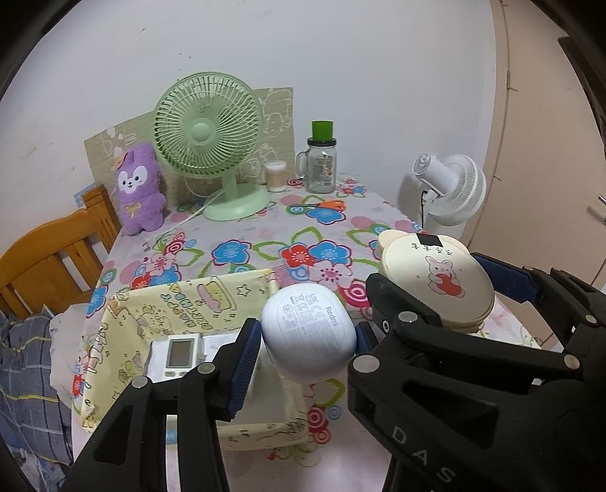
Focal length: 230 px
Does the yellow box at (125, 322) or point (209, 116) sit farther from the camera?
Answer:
Point (209, 116)
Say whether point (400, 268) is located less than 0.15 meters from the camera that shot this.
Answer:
Yes
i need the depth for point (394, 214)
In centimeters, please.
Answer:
Approximately 50.2 centimeters
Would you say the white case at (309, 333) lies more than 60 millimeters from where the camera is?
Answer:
Yes
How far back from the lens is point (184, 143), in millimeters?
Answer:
Approximately 330 millimeters
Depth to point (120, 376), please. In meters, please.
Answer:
Approximately 0.162 meters
